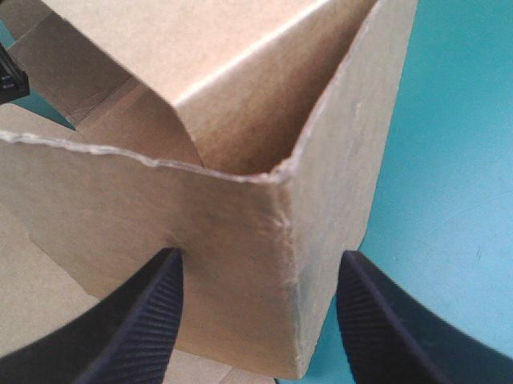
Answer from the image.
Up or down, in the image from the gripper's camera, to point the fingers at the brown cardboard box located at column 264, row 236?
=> Up.
